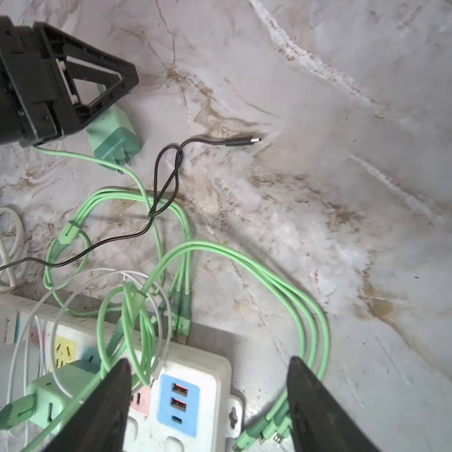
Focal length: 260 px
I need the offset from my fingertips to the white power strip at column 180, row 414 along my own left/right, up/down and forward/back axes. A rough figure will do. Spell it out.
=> Left: two centimetres / down: eleven centimetres / forward: five centimetres.
